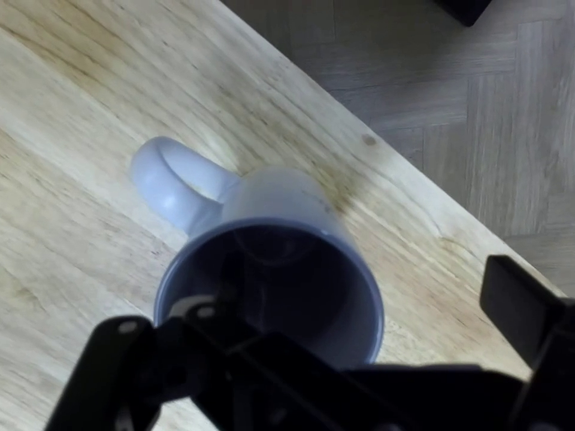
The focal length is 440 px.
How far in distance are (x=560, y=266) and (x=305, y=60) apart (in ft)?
2.50

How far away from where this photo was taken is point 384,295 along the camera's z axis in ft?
0.98

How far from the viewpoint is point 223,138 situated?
0.872ft

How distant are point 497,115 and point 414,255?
770 millimetres

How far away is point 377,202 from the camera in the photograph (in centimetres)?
27.9

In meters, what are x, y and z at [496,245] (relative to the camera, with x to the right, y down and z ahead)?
(0.137, 0.020, 0.288)

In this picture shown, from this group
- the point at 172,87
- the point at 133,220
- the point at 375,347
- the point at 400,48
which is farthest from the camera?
the point at 400,48

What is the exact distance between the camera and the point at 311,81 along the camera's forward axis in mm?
256

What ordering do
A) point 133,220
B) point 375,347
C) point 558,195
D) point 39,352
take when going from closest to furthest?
point 375,347 < point 133,220 < point 39,352 < point 558,195

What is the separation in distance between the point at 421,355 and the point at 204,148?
20.8 centimetres

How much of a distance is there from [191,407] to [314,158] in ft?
0.69

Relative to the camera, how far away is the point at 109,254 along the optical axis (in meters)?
0.29

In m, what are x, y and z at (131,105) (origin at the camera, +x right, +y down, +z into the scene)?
(-0.092, -0.065, 0.259)

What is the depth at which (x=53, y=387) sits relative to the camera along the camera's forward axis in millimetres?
323

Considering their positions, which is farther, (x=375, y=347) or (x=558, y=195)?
(x=558, y=195)

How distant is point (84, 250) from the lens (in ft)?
0.94

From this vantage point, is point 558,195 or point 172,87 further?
point 558,195

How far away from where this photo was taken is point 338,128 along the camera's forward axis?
264mm

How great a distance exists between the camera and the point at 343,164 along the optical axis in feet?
0.89

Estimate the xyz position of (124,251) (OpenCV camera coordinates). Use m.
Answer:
(-0.107, 0.024, 0.289)

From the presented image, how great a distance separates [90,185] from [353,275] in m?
0.18

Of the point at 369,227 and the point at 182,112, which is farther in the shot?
the point at 369,227

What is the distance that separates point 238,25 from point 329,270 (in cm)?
14.6
